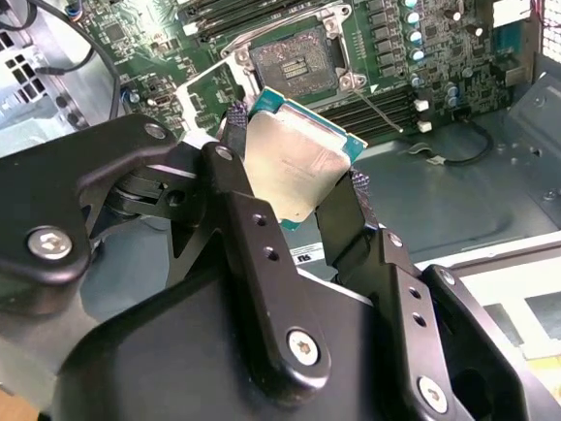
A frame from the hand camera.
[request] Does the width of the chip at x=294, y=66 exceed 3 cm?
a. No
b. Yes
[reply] b. Yes
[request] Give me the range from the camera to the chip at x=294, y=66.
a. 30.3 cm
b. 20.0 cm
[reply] a. 30.3 cm
